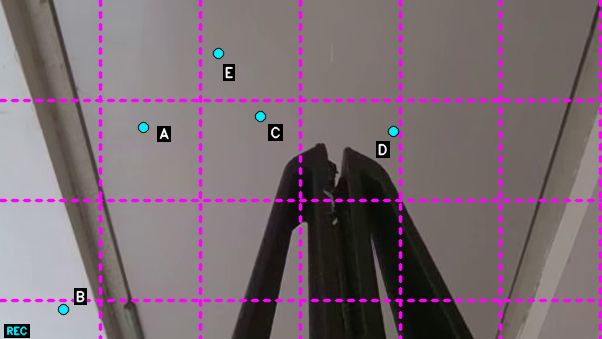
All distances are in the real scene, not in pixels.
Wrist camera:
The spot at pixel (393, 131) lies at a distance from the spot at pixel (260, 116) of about 0.14m.
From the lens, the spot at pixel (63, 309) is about 0.85m away.
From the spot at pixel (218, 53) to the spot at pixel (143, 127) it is 0.12m.
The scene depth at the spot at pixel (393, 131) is 0.71m.
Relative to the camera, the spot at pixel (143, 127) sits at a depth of 0.70m.
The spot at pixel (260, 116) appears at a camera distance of 0.69m.
